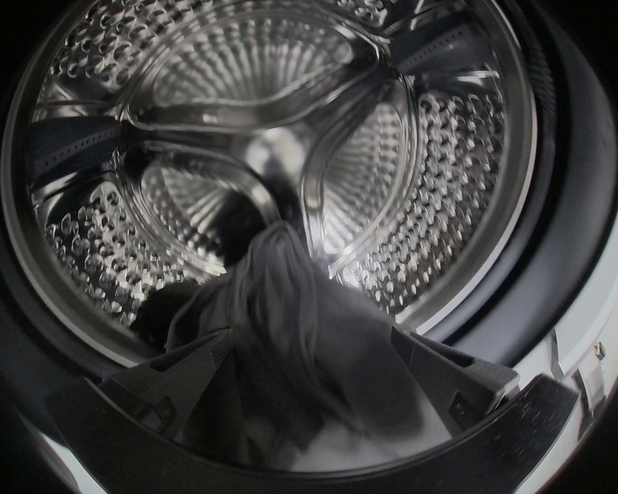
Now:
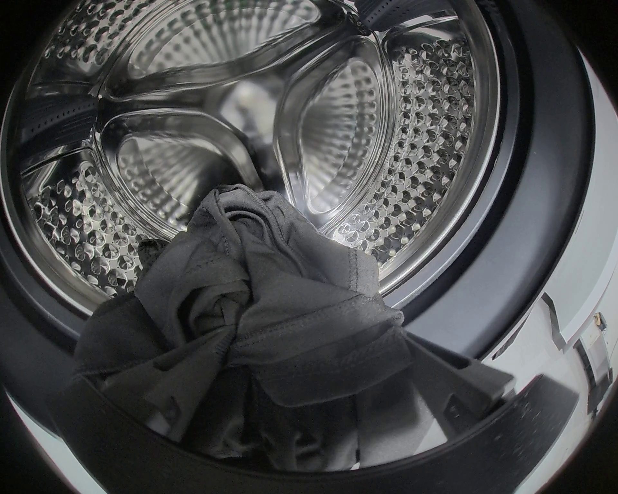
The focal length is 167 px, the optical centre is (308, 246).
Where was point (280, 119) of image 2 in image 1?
[306, 165]
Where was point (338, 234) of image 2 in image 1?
[350, 274]
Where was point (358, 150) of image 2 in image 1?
[377, 190]
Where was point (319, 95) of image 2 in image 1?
[346, 140]
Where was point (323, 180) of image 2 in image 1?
[341, 220]
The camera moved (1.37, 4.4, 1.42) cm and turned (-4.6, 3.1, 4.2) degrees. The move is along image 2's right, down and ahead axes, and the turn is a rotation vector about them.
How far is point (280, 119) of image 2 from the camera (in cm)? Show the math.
In image 1: (306, 165)
Lens distortion: too large to triangulate
Depth by eye ~ 18.9 cm
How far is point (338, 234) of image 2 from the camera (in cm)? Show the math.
In image 1: (350, 274)
Lens distortion: small
Without the rotation = (350, 274) rotated by (4.6, -3.1, -4.2) degrees = (342, 257)
Disparity in y = 257 - 234 = 23 px
Pixels from centre = 257 - 246 = 11 px
Depth = (focal length * move down - pixels from centre * move ahead) / disparity = (167 * 4.4 - 11 * 1.42) / 23 = (734.8 - 15.62) / 23 = 719.18 / 23 = 31.3 cm
